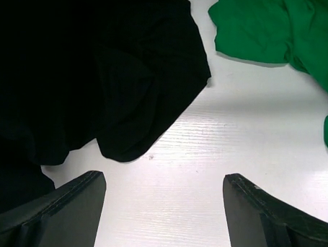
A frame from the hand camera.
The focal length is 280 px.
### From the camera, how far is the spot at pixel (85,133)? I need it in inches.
17.7 in from the camera.

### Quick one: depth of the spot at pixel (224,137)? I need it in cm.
Around 43.5 cm.

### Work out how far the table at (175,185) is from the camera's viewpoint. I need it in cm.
I'd estimate 42.6 cm.

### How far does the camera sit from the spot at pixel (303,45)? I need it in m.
The camera is 0.418 m from the spot at pixel (303,45).

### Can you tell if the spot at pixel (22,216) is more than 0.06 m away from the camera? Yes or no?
yes

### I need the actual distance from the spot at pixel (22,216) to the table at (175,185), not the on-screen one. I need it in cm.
It comes to 35.4 cm.

